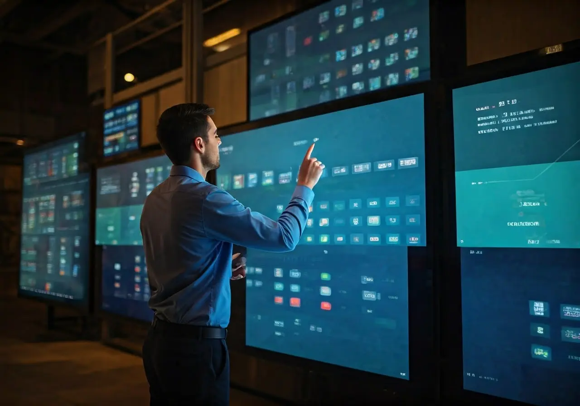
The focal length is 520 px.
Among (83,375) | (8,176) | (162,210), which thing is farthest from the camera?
(8,176)

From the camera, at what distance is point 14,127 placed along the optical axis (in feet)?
21.1

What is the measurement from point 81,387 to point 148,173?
1.38m

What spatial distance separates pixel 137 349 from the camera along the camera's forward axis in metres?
3.78

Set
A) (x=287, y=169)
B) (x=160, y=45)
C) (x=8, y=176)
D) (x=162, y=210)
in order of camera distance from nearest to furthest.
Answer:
(x=162, y=210)
(x=287, y=169)
(x=160, y=45)
(x=8, y=176)

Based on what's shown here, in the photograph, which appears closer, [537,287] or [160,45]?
[537,287]

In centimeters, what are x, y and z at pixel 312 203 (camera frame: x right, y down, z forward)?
(10, 0, 228)

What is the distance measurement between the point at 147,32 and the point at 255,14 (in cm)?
154

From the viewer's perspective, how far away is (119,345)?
13.0 ft

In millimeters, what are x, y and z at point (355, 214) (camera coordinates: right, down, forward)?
(266, 45, 2104)

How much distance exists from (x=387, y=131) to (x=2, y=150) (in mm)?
6508

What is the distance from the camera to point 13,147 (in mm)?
6820

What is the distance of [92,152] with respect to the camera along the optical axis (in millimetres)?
4219

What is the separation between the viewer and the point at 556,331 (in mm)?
1583

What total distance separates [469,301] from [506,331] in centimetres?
15

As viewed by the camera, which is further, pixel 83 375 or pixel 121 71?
pixel 121 71

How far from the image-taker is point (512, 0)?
6.32ft

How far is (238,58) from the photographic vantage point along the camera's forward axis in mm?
3119

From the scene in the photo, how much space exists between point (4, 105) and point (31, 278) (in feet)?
8.56

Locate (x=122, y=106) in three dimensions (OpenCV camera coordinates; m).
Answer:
(-1.29, -0.74, 3.99)

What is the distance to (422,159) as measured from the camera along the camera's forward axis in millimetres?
1895

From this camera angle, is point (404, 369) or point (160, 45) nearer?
point (404, 369)

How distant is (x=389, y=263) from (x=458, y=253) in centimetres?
28
